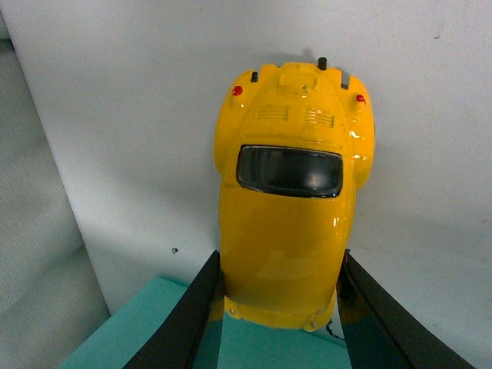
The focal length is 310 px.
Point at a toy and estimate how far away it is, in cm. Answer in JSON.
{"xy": [294, 142], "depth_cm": 7.3}
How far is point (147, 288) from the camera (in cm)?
17.5
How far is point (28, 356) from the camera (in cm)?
19.2
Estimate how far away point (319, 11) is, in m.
0.08
